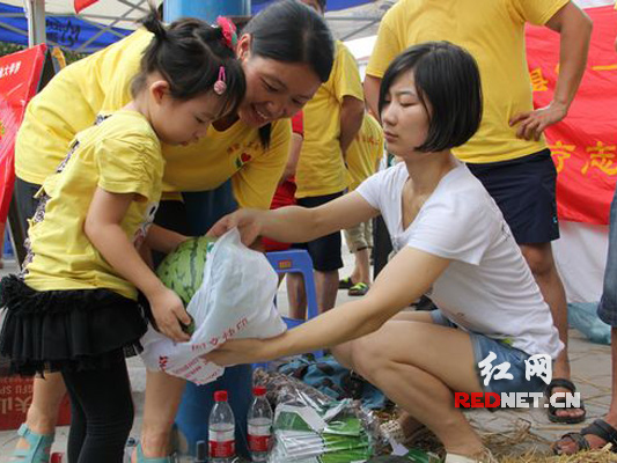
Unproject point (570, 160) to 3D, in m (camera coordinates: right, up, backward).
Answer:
(1.62, 0.44, -4.27)

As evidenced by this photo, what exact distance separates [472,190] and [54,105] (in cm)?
123

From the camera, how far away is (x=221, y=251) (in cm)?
162

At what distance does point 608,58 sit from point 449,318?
9.16 feet

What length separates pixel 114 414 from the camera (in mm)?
1718

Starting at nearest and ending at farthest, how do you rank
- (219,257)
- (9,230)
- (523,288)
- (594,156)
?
(219,257) → (523,288) → (9,230) → (594,156)

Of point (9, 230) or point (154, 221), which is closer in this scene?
point (154, 221)

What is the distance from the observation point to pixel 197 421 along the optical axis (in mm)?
2144

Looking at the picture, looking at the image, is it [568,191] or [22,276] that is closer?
[22,276]

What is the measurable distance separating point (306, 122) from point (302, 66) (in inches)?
70.1

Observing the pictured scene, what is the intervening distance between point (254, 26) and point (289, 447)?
1170mm

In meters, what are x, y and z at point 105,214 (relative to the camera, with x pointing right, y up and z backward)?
(-0.45, 0.04, -1.54)

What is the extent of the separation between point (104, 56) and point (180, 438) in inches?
46.8

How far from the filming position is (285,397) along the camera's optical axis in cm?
223

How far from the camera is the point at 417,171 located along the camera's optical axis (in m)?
1.95

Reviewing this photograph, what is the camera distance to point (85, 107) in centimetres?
202

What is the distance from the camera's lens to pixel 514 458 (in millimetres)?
2115

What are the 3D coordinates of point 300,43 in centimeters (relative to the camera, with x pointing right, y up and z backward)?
(-2, 47, -174)

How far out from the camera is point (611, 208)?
226 cm

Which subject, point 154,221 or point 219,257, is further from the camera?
point 154,221

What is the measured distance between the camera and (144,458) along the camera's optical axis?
6.37ft

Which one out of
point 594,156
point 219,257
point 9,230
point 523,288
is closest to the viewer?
point 219,257

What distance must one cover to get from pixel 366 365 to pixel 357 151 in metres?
2.45
